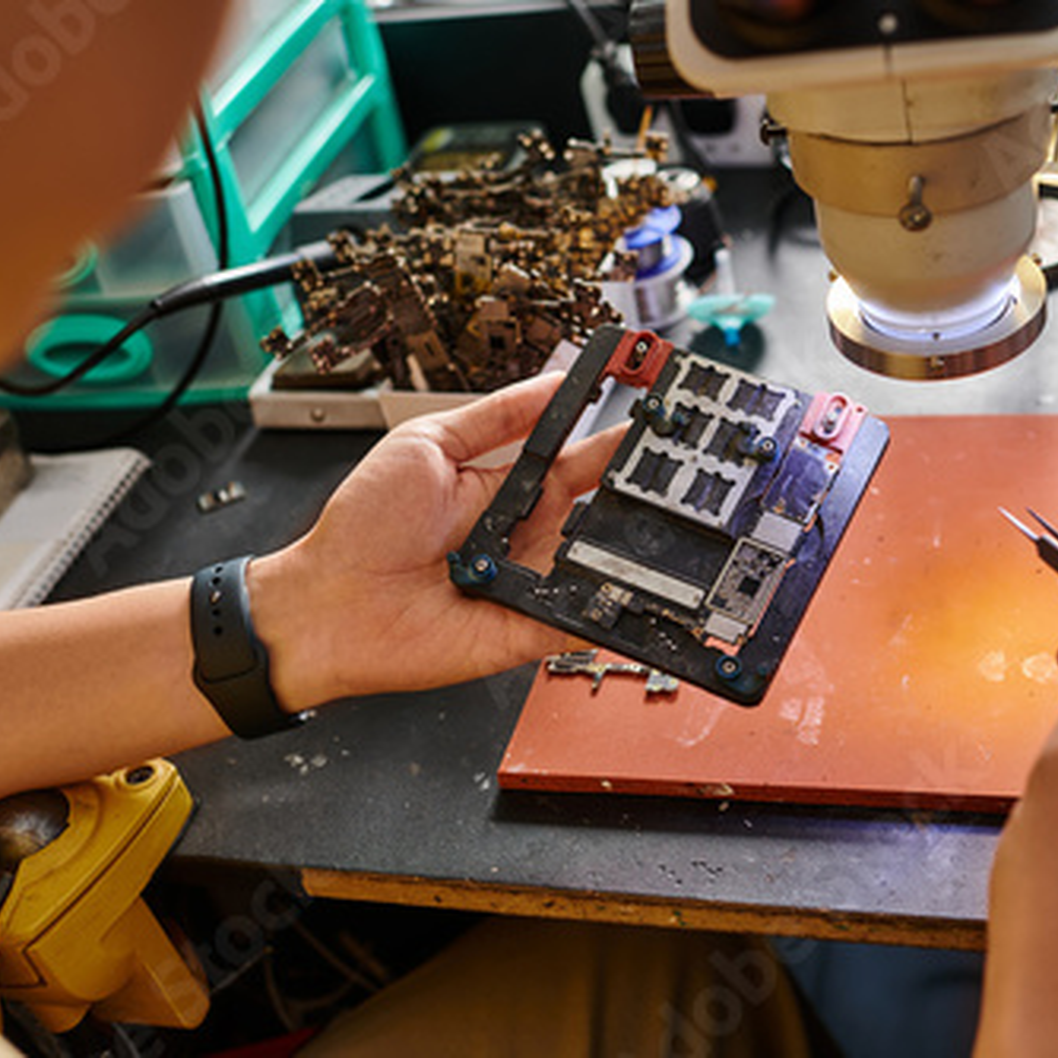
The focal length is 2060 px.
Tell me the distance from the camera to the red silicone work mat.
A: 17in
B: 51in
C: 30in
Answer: C
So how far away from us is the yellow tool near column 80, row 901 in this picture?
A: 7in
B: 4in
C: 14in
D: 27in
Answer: D
